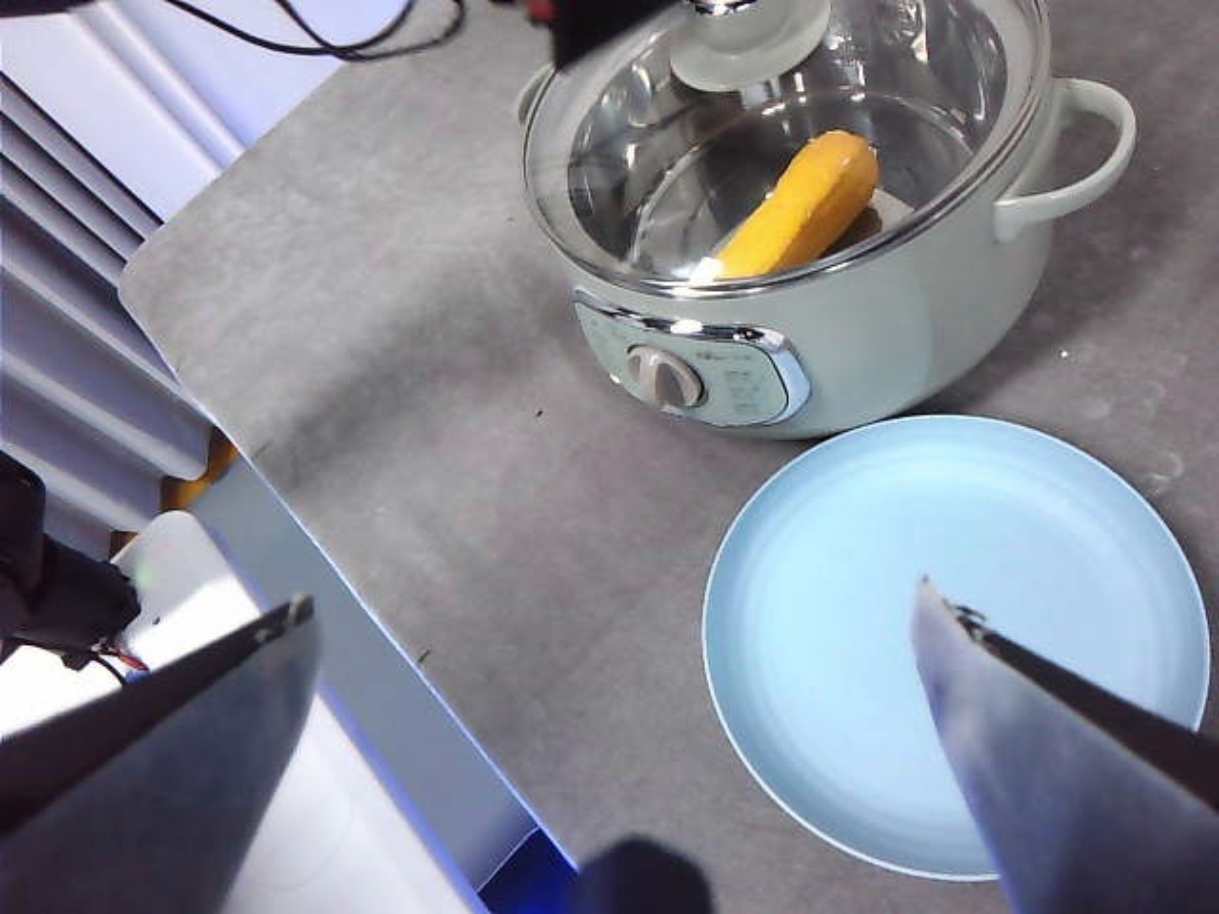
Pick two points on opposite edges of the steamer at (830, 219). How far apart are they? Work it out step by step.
Actual size ≈ 22.4 cm
Opposite edges: (536, 219), (1056, 219)
Apparent size = 1056 − 536 = 520 px
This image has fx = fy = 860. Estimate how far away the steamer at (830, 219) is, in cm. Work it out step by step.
Depth = focal length × actual size ÷ apparent size = 860 × 22.4 ÷ 520 = 37.0 cm
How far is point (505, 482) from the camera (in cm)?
51.1
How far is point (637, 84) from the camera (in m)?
0.467
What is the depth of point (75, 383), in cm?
145.8
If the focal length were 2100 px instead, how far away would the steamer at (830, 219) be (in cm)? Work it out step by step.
Depth = focal length × actual size ÷ apparent size = 2100 × 22.4 ÷ 520 = 90.5 cm
